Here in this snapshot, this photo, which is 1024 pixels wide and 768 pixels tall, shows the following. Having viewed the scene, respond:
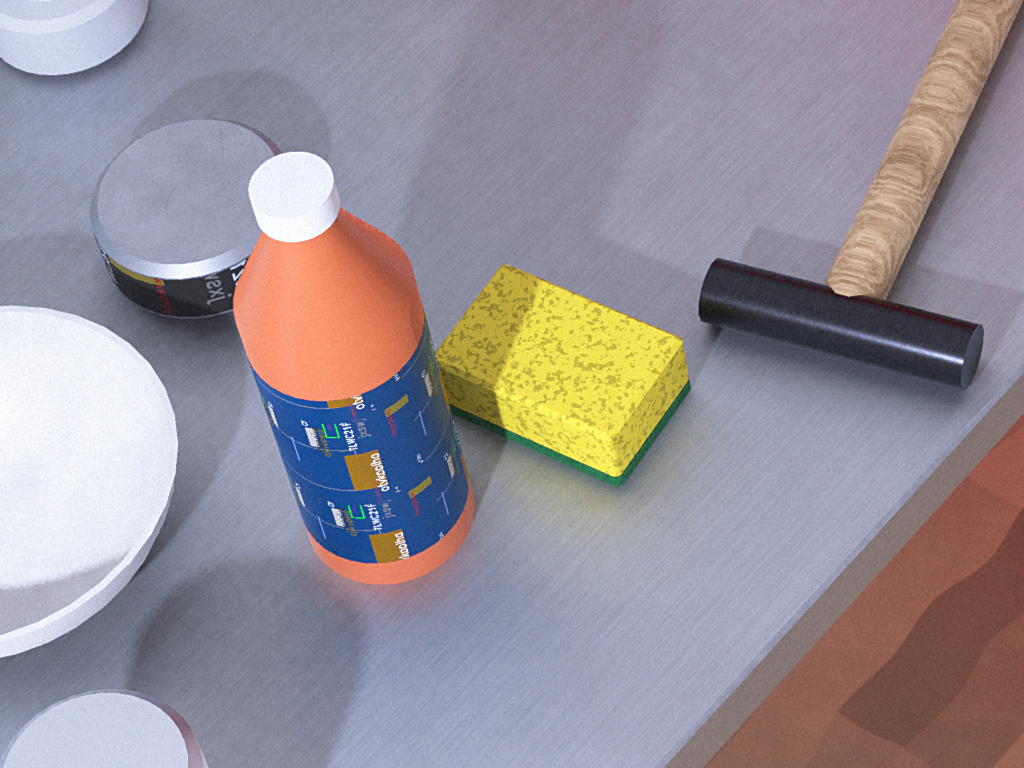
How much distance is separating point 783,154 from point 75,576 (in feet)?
1.119

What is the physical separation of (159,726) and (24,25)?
42.5 centimetres

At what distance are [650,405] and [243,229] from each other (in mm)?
190

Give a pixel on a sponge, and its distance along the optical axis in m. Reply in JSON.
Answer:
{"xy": [563, 374], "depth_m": 1.397}

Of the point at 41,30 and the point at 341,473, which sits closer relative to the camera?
the point at 341,473

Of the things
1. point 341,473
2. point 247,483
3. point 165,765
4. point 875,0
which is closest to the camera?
point 165,765

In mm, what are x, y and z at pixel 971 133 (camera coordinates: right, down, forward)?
(190, -103, 1483)

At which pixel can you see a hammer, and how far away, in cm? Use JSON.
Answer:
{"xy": [882, 234], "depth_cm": 142.7}

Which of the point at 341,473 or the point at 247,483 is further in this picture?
the point at 247,483

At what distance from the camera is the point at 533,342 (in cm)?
140.8

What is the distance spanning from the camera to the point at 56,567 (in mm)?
1414

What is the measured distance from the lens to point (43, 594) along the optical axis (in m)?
1.407

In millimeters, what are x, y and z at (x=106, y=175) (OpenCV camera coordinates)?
(-168, -87, 1490)

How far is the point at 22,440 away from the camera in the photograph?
1.449m

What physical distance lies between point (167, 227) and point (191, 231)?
0.035ft

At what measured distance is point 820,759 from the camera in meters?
2.182

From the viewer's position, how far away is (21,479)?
1.442 m

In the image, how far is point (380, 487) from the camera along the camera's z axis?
1.340 metres

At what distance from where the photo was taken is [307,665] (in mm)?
1375
